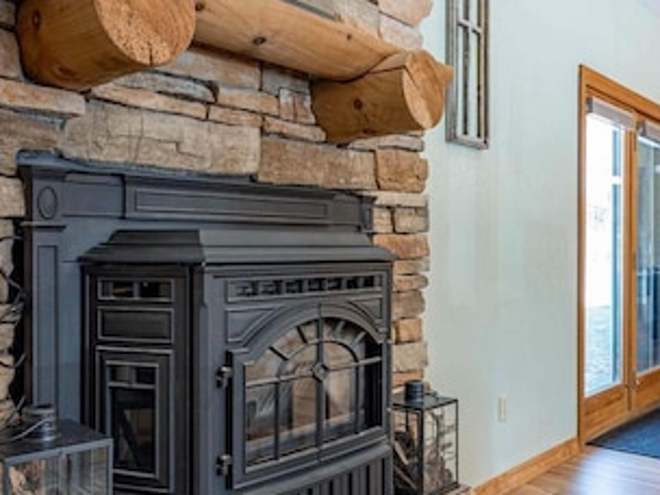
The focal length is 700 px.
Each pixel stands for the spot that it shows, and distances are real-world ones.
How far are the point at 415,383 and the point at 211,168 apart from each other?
995mm

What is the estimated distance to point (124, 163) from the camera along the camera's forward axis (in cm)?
159

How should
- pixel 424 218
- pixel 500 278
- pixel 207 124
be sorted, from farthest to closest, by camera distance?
pixel 500 278 > pixel 424 218 > pixel 207 124

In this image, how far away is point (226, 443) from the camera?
148 centimetres

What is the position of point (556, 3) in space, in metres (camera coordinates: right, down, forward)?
(1.10, -1.19, 3.56)

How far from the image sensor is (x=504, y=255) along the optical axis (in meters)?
3.15

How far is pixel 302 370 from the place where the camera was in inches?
67.1

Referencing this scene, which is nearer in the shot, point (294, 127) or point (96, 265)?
point (96, 265)

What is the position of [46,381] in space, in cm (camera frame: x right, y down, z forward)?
(-60, 28, 143)

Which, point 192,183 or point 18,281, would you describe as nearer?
point 18,281

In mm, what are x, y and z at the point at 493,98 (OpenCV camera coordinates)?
(692, -633, 3074)

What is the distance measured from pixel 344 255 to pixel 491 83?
1.56m

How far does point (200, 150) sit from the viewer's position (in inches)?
68.9

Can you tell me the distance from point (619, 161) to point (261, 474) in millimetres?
3698

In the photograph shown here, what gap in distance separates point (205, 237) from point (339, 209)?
728mm

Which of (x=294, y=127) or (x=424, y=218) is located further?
(x=424, y=218)

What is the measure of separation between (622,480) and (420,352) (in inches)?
59.5

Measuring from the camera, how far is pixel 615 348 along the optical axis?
14.6 feet

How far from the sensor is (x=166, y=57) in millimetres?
1306

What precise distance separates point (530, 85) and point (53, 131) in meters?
2.47

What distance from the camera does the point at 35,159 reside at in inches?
56.8

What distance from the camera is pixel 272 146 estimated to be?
6.41 ft

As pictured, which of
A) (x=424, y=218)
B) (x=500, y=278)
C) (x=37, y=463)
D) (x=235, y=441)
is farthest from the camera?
(x=500, y=278)
